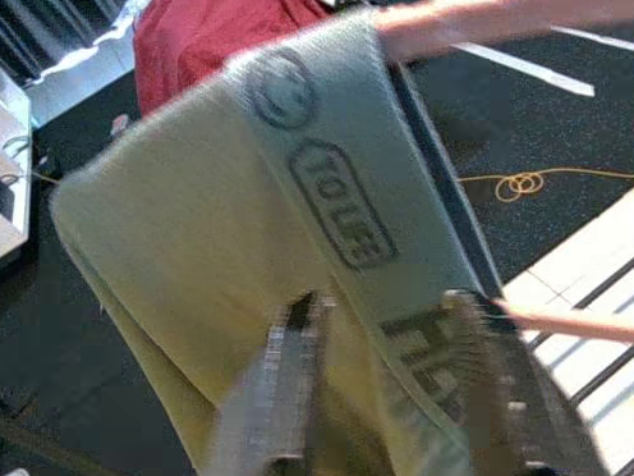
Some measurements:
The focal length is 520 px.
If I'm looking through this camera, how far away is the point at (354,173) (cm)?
Maybe 12.8 cm.

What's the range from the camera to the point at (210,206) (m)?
About 0.148 m from the camera.

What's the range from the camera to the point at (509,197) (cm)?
It's about 112.6 cm away.

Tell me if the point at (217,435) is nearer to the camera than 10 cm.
yes

